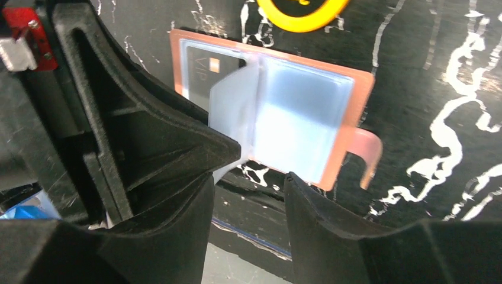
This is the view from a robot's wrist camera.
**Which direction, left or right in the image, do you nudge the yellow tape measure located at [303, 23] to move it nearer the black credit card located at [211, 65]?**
left

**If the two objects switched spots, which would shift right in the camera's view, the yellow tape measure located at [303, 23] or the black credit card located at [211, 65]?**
the black credit card

